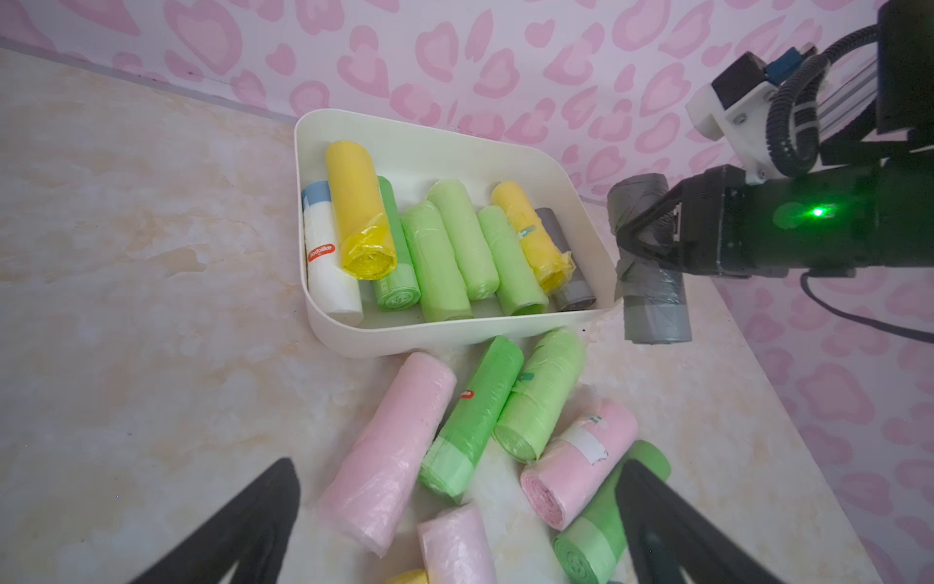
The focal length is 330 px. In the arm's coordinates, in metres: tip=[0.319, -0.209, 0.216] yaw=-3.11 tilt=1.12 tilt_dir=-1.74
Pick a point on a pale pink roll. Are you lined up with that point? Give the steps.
Pale pink roll: at (361, 503)
Where the gripper would land if it went straight down: (364, 510)
Error right in the picture ≈ -0.003 m
Error up in the picture ≈ 0.004 m
Picture right, in the arm's axes = (cos(yaw), sin(yaw)) = (cos(-3.11), sin(-3.11)) = (-1.000, -0.032)
Picture up, in the arm's axes = (-sin(yaw), cos(yaw)) = (0.032, -1.000)
Move = error right * picture right + error up * picture up = -0.003 * (-1.000, -0.032) + 0.004 * (0.032, -1.000) = (0.003, -0.004) m
New position = tip + move = (0.319, -0.209) + (0.003, -0.004) = (0.322, -0.213) m
Distance to move = sqrt(0.003^2 + (-0.004)^2) = 0.005 m
Lined up (within 0.02 m)? 0.005 < 0.02, so yes
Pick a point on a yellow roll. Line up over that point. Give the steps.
Yellow roll: at (368, 248)
Where the gripper would land if it went straight down: (364, 510)
Error right in the picture ≈ -0.031 m
Error up in the picture ≈ 0.175 m
Picture right, in the arm's axes = (cos(yaw), sin(yaw)) = (cos(-3.11), sin(-3.11)) = (-1.000, -0.032)
Picture up, in the arm's axes = (-sin(yaw), cos(yaw)) = (0.032, -1.000)
Move = error right * picture right + error up * picture up = -0.031 * (-1.000, -0.032) + 0.175 * (0.032, -1.000) = (0.037, -0.174) m
New position = tip + move = (0.319, -0.209) + (0.037, -0.174) = (0.356, -0.383) m
Distance to move = sqrt(0.037^2 + (-0.174)^2) = 0.178 m
Lined up to begin with (within 0.02 m)? 0.178 >= 0.02, so no
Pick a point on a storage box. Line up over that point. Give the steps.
Storage box: at (420, 155)
Where the gripper would land if it went straight down: (364, 510)
Error right in the picture ≈ 0.011 m
Error up in the picture ≈ 0.369 m
Picture right, in the arm's axes = (cos(yaw), sin(yaw)) = (cos(-3.11), sin(-3.11)) = (-1.000, -0.032)
Picture up, in the arm's axes = (-sin(yaw), cos(yaw)) = (0.032, -1.000)
Move = error right * picture right + error up * picture up = 0.011 * (-1.000, -0.032) + 0.369 * (0.032, -1.000) = (0.001, -0.369) m
New position = tip + move = (0.319, -0.209) + (0.001, -0.369) = (0.320, -0.578) m
Distance to move = sqrt(0.001^2 + (-0.369)^2) = 0.369 m
Lined up to begin with (within 0.02 m)? 0.369 >= 0.02, so no
